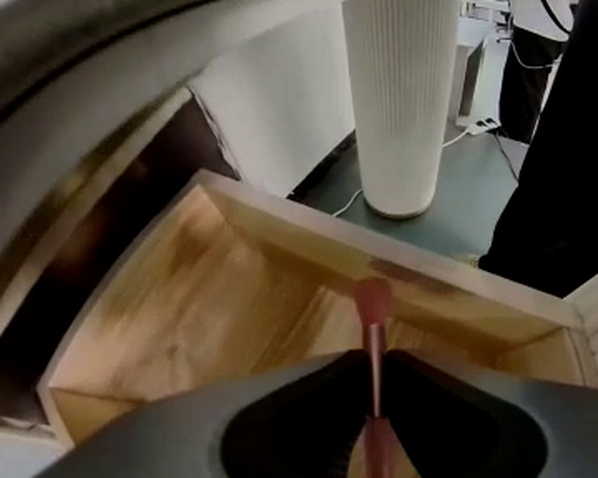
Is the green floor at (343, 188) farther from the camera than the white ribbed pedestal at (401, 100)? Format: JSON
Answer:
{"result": true}
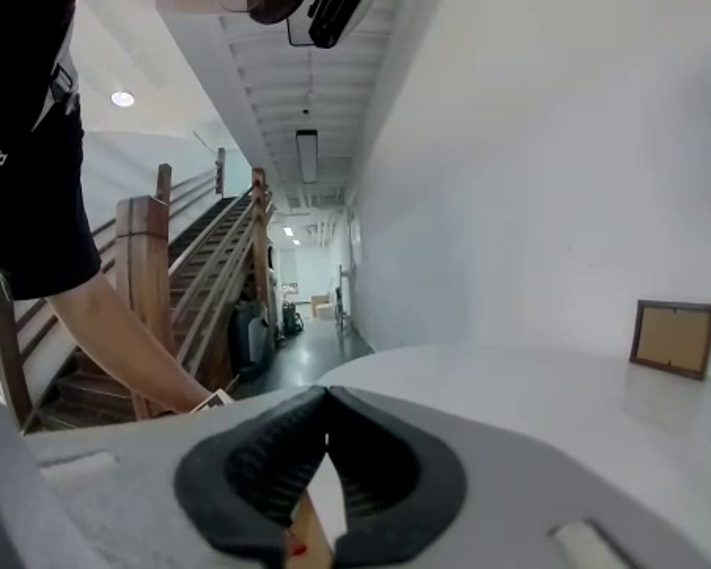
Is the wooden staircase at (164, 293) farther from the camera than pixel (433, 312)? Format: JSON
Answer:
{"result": false}
